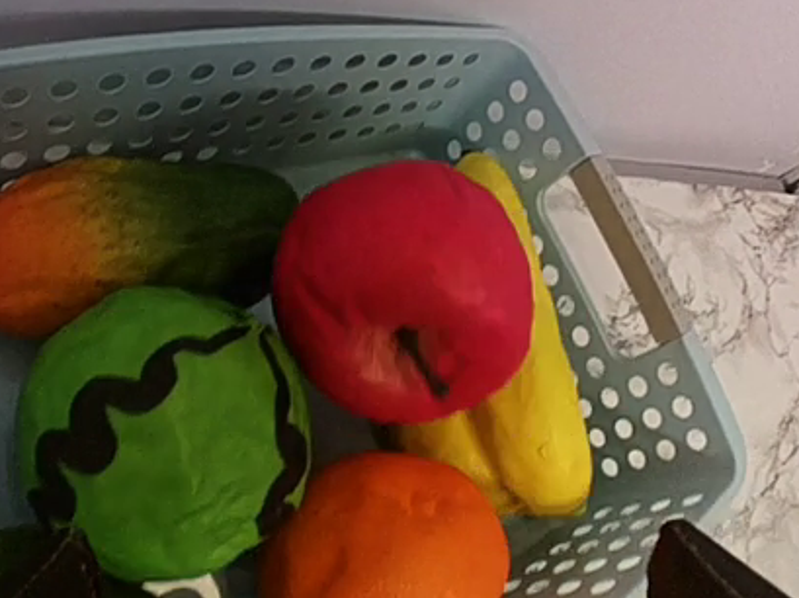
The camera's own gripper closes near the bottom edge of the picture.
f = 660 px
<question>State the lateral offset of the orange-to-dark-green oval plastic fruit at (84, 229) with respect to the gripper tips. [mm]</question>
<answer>left 83</answer>
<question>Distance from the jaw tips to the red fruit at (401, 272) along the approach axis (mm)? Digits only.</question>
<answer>90</answer>
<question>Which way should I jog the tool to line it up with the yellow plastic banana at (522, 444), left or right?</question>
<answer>right</answer>
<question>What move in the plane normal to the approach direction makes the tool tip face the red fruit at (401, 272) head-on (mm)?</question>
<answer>right 8, then up 4</answer>
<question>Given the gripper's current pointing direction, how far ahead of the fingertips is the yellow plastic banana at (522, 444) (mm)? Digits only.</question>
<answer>87</answer>
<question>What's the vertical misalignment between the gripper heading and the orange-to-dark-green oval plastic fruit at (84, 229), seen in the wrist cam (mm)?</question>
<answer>up 12</answer>
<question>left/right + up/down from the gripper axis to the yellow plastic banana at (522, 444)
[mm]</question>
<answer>right 47, then down 56</answer>
